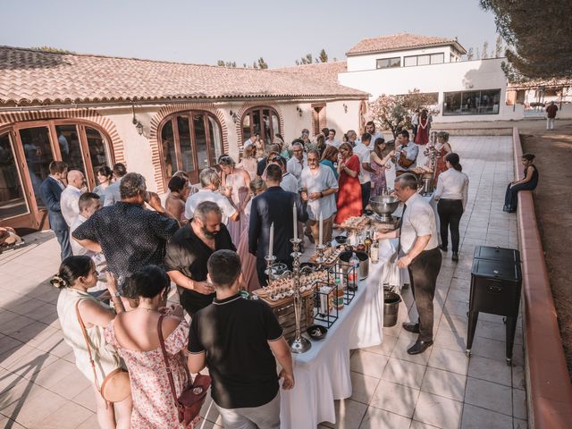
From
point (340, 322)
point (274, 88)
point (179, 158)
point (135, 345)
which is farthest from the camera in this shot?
point (274, 88)

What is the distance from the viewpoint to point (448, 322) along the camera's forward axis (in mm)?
4758

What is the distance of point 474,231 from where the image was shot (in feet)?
25.6

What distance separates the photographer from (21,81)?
939cm

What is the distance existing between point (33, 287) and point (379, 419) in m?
6.17

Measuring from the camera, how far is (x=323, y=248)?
3.94 m

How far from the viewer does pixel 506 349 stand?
400 centimetres

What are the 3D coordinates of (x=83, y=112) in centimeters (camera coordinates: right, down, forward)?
(-537, -271, 991)

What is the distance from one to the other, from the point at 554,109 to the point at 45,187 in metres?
26.9

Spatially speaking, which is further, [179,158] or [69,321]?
[179,158]

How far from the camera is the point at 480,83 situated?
29.8m

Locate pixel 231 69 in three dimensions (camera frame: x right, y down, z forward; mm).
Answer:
(-3091, -8168, 21031)

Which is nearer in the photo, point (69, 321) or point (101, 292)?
point (69, 321)

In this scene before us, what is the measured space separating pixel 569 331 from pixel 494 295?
1.34m

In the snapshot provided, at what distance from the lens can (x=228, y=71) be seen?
2009cm

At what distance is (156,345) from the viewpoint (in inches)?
90.2

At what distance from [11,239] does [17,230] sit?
1.13 m

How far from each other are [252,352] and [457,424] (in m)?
2.18

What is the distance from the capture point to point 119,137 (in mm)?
10828

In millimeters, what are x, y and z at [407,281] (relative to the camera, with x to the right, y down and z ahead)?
(1859, 1015, 5699)

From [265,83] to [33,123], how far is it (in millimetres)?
12353

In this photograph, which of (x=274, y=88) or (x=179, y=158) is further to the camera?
(x=274, y=88)

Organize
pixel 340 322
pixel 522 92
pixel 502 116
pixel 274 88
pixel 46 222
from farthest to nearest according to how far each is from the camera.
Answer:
pixel 522 92
pixel 502 116
pixel 274 88
pixel 46 222
pixel 340 322
